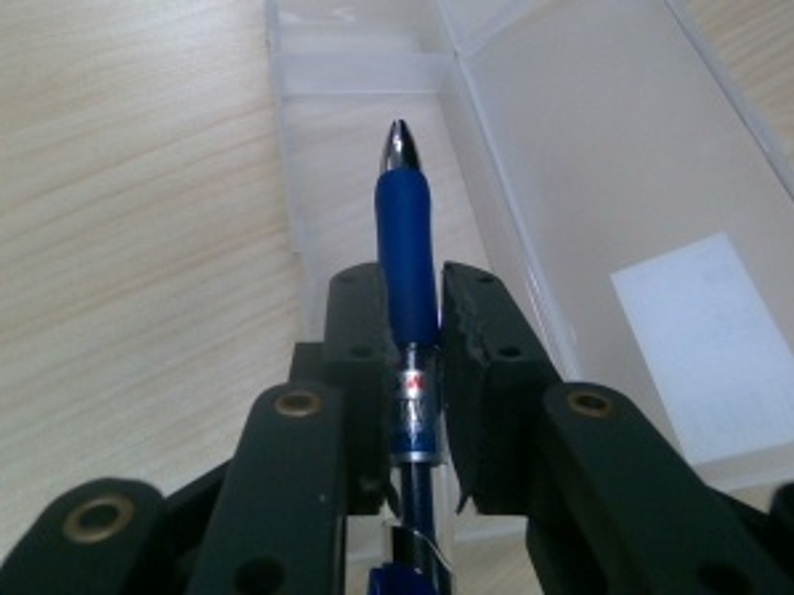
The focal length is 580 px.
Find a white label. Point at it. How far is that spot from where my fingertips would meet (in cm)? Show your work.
Where the fingertips would meet: pixel (405, 314), depth ~ 11.4 cm
White label: pixel (734, 386), depth ~ 14.4 cm
Ahead = object depth - fingertip depth = 14.4 - 11.4 = 3.0 cm
Right of the fingertips ~ 8.5 cm
Down from the fingertips ~ 2.0 cm
Straight-line distance = sqrt(ahead**2 + right**2 + down**2) = sqrt(3.0**2 + 8.5**2 + 2.0**2) = 9.2 cm
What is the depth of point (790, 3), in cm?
31.9
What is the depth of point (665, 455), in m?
0.060
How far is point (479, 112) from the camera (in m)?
0.214
